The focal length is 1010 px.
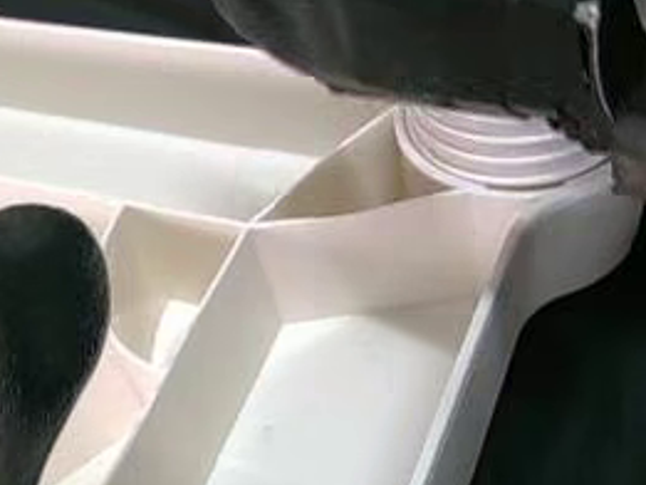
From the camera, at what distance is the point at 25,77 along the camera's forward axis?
0.950 ft

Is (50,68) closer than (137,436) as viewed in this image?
No

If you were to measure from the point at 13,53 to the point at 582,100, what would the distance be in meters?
0.200

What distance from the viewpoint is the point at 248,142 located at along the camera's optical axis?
0.267 meters

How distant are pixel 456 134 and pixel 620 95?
73mm

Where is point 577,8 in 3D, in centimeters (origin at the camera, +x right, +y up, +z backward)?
(3.1, 2.8, -12.1)

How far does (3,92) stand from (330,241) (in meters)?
0.136

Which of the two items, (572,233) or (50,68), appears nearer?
(572,233)

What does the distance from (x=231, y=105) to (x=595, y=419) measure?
0.120 m

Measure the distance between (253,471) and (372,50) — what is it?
0.105 meters

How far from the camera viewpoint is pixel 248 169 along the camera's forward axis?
0.857 feet

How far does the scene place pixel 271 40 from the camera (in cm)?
15.2

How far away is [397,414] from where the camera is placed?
0.213 m

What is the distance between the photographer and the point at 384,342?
0.734ft

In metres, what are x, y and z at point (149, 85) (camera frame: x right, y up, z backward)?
(-0.047, 0.043, -0.270)

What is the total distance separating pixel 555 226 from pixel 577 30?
3.46 inches

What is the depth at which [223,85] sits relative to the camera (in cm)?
25.8

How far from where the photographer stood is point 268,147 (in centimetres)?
26.5

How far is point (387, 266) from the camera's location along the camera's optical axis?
0.715ft

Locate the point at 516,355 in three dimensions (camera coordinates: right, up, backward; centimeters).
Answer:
(4.2, -2.4, -21.9)
